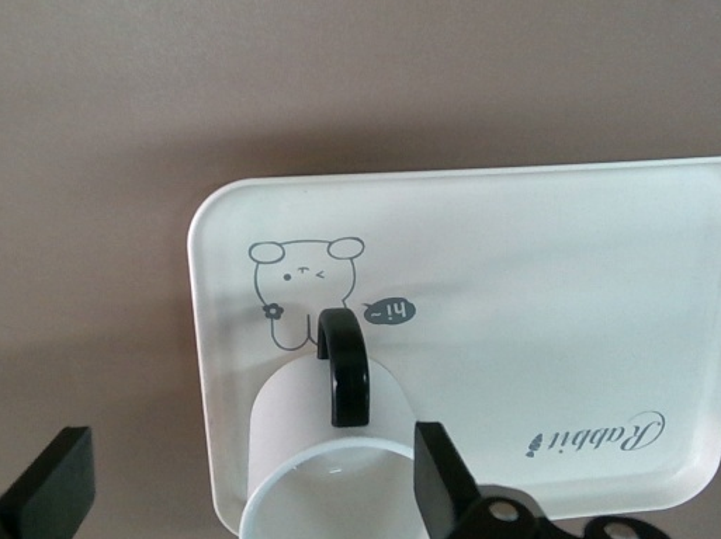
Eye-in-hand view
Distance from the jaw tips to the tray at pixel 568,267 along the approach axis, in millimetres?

134 mm

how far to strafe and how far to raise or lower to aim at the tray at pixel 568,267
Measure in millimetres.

161 mm right; 31 mm up

